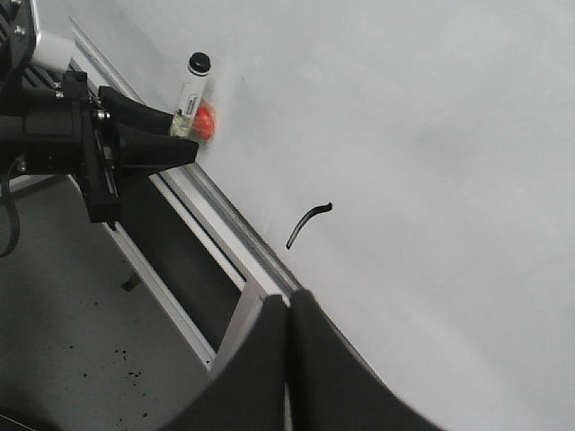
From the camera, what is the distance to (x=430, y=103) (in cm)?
20.3

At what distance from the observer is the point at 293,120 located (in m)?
0.280

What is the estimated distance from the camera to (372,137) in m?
0.238

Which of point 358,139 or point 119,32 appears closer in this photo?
point 358,139

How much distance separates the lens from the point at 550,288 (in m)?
0.201

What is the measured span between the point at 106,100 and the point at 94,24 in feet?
0.522

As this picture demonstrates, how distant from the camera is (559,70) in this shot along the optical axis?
0.160m

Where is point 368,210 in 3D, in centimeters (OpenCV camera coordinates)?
(4.7, 0.3, 26.5)

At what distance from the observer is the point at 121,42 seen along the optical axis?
41.6 cm

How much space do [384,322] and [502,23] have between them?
0.202m

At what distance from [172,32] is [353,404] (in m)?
0.334

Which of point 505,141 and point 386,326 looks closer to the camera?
point 505,141

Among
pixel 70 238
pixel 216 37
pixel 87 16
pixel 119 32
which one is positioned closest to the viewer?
pixel 216 37

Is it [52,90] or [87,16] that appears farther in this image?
[87,16]

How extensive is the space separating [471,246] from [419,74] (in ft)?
0.290

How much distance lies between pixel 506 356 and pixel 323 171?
145mm

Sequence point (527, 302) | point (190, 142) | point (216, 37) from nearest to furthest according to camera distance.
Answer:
point (527, 302) → point (216, 37) → point (190, 142)

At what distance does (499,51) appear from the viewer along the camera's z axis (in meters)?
0.172

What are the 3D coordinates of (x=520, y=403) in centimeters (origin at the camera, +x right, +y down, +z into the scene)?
(12.6, 10.8, 24.3)

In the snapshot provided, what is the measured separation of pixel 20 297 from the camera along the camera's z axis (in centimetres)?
110.9

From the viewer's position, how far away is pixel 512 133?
7.17 inches

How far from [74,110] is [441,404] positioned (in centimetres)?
31.8

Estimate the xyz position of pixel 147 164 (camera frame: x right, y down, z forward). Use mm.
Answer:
(-109, -31, 335)
